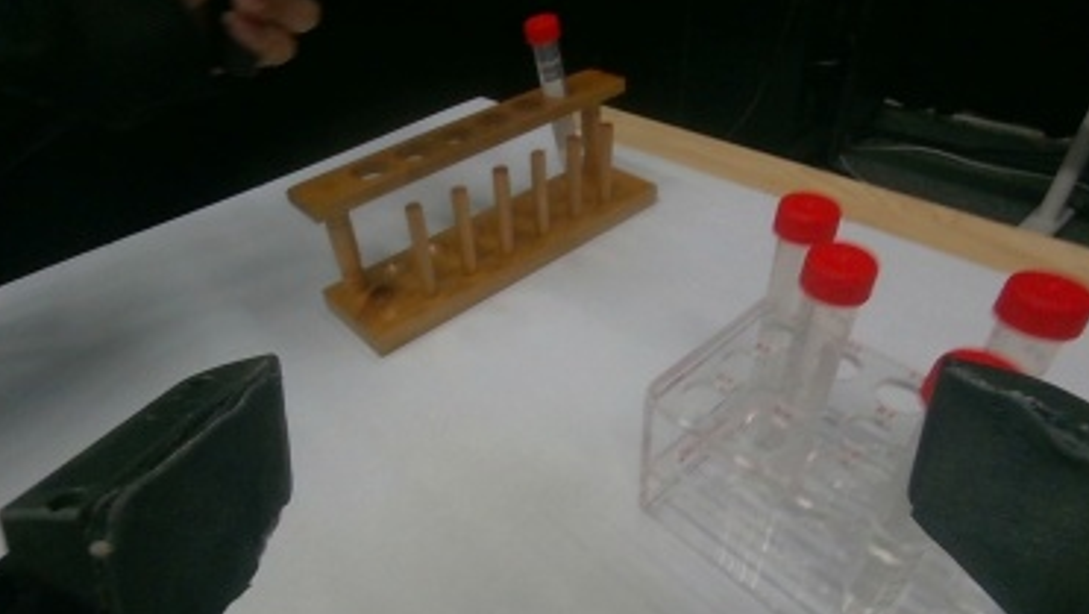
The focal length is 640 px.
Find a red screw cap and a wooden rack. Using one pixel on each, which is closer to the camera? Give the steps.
Red screw cap: pixel (1046, 304), depth ≈ 16.8 cm
Wooden rack: pixel (397, 295), depth ≈ 38.5 cm
Depths: 16.8 < 38.5
Closer to the camera: red screw cap
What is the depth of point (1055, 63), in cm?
168.9
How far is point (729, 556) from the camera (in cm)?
25.8
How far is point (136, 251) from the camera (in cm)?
47.9
